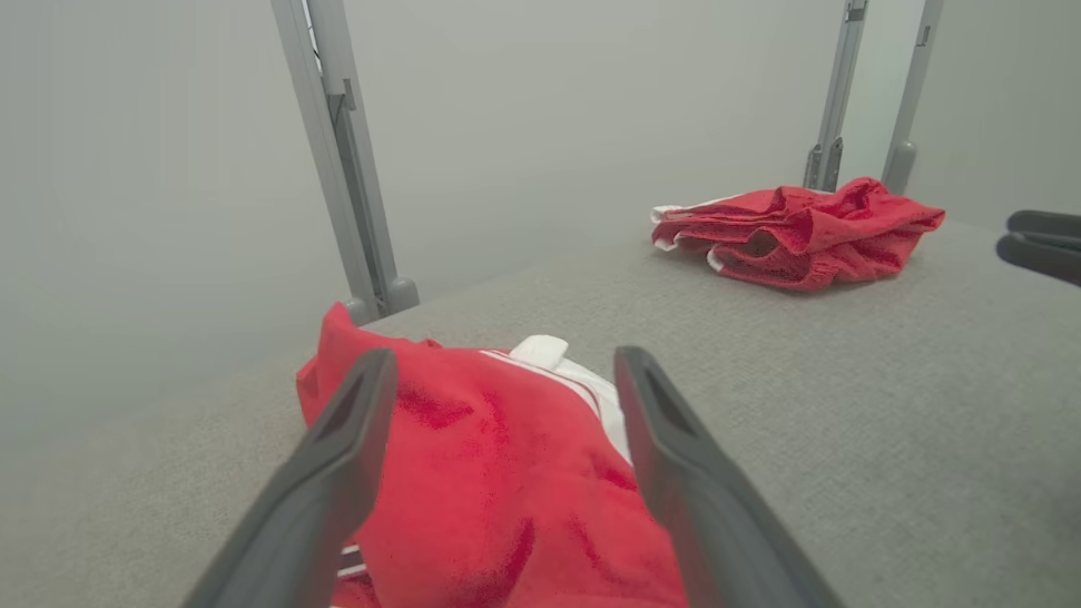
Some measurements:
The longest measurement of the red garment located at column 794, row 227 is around 0.172 m.
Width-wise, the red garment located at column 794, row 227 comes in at 0.070 m.
